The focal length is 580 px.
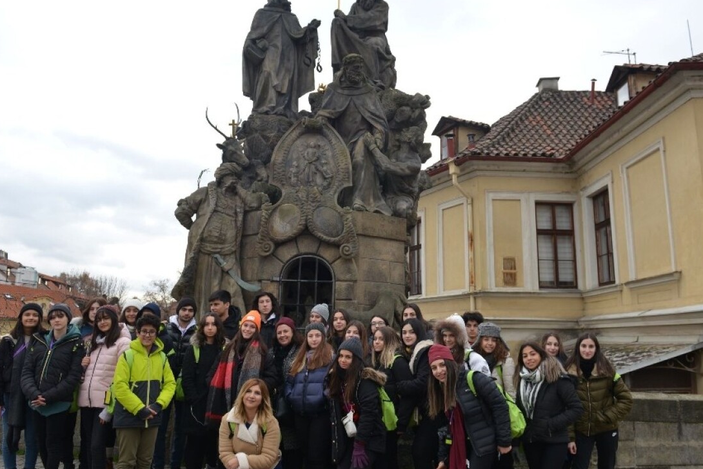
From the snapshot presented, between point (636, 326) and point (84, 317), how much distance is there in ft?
39.6

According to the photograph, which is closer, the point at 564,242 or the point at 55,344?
the point at 55,344

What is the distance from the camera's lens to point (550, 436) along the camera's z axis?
4339mm

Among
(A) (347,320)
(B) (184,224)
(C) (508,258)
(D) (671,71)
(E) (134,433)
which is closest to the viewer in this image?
(E) (134,433)

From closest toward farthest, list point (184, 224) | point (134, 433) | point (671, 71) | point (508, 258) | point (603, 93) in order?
point (134, 433)
point (184, 224)
point (671, 71)
point (508, 258)
point (603, 93)

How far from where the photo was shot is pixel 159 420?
15.4 ft

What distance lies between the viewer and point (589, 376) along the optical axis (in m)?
4.81

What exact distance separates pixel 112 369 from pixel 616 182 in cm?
1394

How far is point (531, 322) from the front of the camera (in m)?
17.2

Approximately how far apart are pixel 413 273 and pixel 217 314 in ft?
50.6

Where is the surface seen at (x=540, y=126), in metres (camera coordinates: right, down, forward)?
(6.38, -3.64, 19.61)

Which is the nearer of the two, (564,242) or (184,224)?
(184,224)

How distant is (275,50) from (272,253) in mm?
3796

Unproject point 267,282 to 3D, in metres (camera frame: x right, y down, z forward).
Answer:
(-1.15, 0.66, 8.09)

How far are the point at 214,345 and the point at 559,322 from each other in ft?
46.1

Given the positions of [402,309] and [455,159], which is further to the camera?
[455,159]

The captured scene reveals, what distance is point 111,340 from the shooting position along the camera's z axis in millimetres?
5012

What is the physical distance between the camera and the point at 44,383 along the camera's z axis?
16.2 ft

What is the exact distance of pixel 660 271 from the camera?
12832 millimetres

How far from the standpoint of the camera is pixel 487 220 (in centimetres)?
1811

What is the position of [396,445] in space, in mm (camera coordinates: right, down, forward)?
(382, 1768, 4908)

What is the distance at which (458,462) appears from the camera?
13.8 feet

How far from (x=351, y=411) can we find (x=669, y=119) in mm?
11338
